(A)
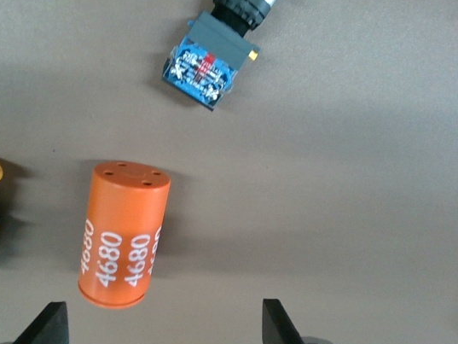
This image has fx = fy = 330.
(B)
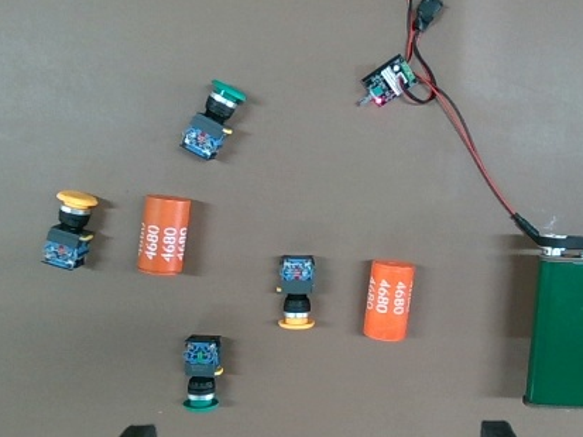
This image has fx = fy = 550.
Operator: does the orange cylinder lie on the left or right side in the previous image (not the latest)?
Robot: Left
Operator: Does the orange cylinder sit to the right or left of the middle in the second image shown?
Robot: Right
